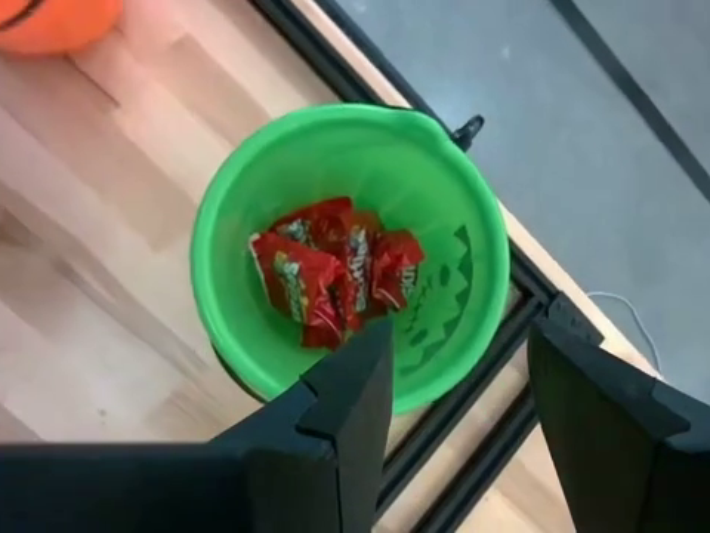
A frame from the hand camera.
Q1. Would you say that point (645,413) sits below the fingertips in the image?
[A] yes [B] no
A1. [A] yes

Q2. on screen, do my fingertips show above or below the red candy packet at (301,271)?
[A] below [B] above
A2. [A] below

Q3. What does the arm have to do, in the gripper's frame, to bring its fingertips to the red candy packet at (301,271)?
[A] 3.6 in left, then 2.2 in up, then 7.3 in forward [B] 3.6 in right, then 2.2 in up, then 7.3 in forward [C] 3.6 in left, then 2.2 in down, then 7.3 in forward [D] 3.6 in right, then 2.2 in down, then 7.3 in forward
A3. [C] 3.6 in left, then 2.2 in down, then 7.3 in forward

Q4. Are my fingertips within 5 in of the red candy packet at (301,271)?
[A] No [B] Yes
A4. [A] No

